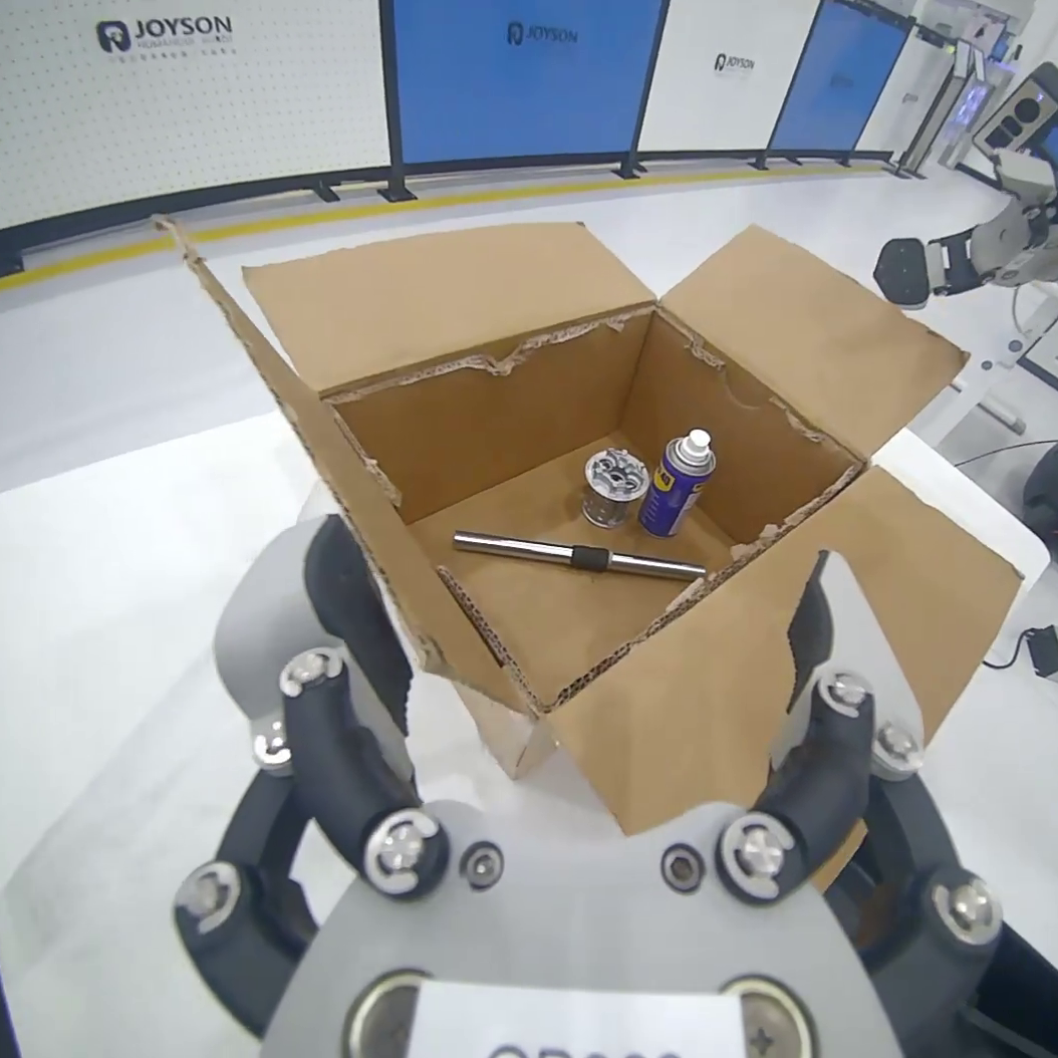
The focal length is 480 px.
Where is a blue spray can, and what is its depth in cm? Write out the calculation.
Position in the image: (687, 465)
Endpoints: (655, 470), (700, 493)
Apparent size = sqrt((700 - 655)^2 + (493 - 470)^2) = 51 px
True size ≈ 4.3 cm
Distance from the camera = focal length * true size / apparent size = 480 * 4.3 / 51 = 40.5 cm
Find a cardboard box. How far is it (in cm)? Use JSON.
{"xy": [460, 376], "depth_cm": 35.3}
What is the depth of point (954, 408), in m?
1.456
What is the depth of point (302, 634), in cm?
8.5
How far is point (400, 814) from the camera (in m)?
0.062
